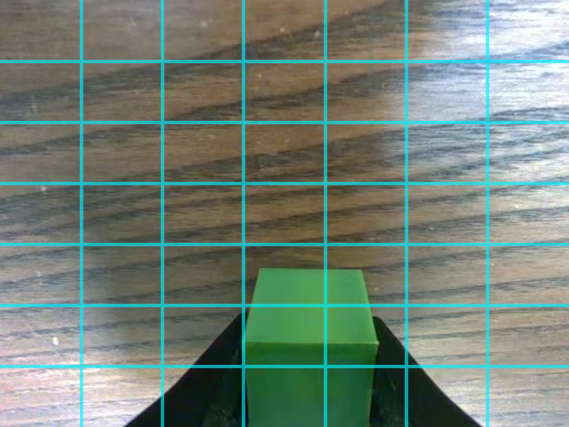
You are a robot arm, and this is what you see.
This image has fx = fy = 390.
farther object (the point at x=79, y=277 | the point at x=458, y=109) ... the point at x=79, y=277
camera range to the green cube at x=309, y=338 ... 76mm
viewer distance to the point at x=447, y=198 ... 88mm
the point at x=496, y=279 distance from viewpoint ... 95mm
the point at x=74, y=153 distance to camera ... 89mm
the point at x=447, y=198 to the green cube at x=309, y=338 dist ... 45mm
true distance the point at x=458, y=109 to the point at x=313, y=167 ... 33mm
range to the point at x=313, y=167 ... 87mm
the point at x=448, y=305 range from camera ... 99mm
